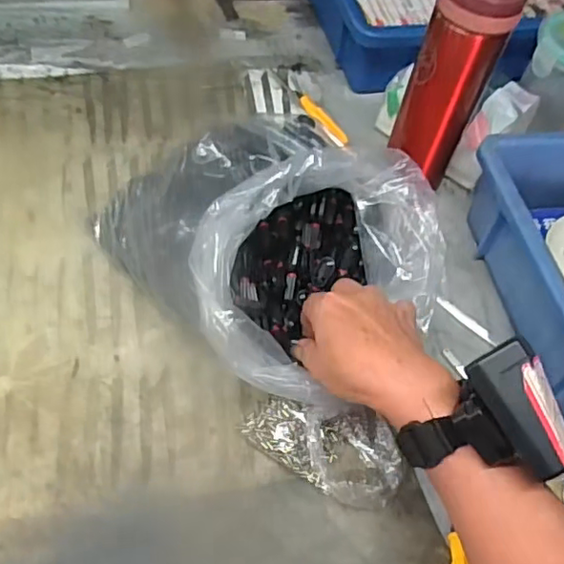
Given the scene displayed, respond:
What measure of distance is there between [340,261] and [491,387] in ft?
0.620

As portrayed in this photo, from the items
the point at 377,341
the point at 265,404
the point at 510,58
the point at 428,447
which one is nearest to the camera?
the point at 428,447

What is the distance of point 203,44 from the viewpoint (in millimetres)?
682

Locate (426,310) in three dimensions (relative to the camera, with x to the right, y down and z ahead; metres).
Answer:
(0.106, 0.025, 0.437)

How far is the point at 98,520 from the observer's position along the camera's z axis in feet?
1.178

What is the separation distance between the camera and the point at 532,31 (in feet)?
2.082

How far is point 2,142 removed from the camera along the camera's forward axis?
55.5cm

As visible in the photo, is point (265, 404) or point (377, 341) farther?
point (265, 404)

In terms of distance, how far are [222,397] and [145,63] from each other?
0.388 meters

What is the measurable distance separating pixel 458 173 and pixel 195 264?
338 mm

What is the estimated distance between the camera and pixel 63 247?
0.493m

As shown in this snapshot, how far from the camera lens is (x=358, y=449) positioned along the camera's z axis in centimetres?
40.8

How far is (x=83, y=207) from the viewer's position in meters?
0.523

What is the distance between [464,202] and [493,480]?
0.359m

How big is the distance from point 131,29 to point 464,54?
1.210 feet

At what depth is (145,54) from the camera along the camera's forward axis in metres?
0.659

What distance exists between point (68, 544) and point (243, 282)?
0.215 m

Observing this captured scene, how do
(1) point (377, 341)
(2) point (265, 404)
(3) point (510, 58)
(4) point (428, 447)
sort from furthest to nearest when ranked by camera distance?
(3) point (510, 58) → (2) point (265, 404) → (1) point (377, 341) → (4) point (428, 447)

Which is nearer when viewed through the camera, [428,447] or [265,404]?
[428,447]

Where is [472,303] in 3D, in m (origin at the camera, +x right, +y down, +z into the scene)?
(0.166, 0.024, 0.520)

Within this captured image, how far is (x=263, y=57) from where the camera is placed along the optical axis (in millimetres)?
683

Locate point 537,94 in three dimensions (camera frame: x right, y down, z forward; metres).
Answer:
(0.245, -0.171, 0.619)
